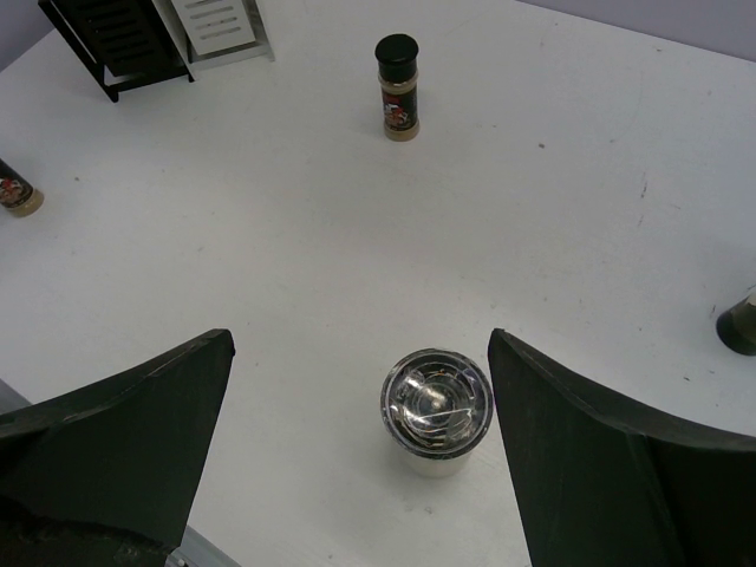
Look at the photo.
To be level with the shaker at 436,408, the gripper must still advance 3.2 cm.
Measured against the claw, the shaker at 436,408 lies right.
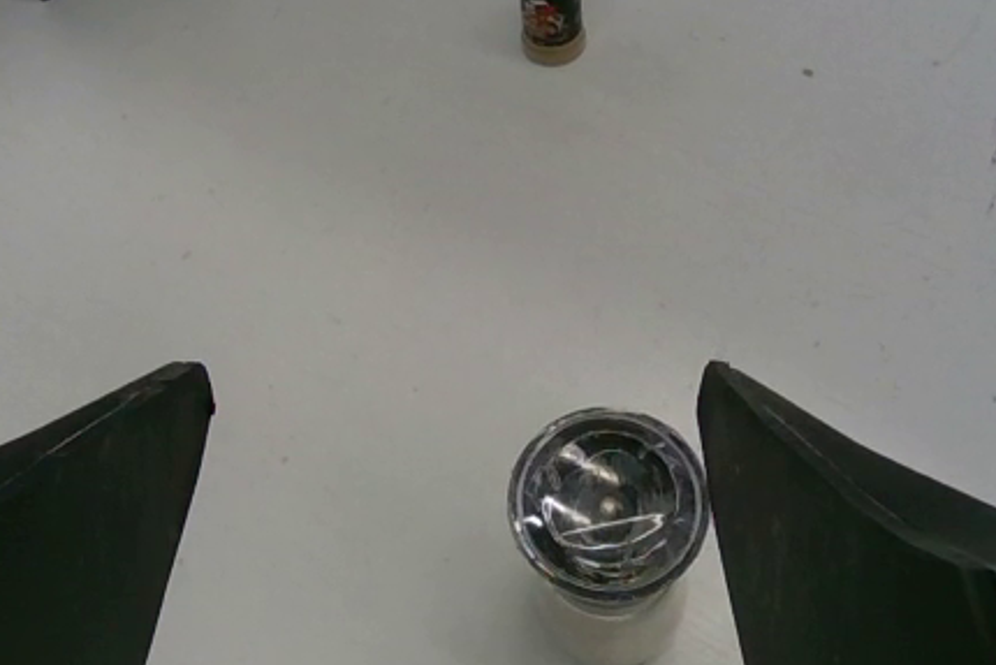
To be level with the metal-topped shaker at 608,531, the gripper must still advance 3.7 cm.
Measured against the claw, the metal-topped shaker at 608,531 lies right.
